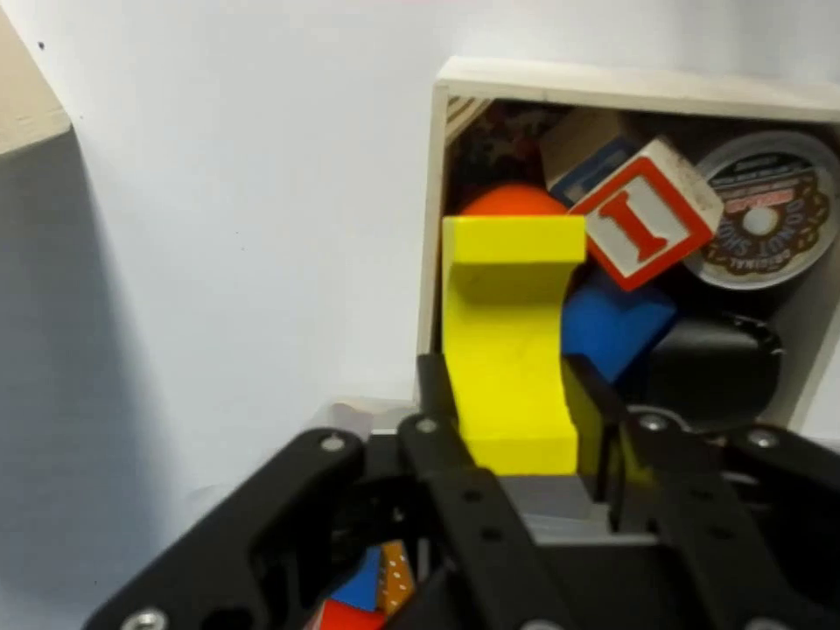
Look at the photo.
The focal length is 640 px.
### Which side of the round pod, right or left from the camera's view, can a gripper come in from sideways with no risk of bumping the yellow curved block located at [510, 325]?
Right.

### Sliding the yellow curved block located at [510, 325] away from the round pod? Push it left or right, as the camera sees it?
Left.

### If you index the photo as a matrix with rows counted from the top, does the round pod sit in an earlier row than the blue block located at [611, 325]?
Yes.

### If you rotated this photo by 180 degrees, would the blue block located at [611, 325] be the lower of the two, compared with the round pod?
No.

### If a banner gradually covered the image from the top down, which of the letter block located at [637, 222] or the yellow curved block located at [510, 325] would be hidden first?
The letter block.

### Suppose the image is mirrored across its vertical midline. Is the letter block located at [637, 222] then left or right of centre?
Left.

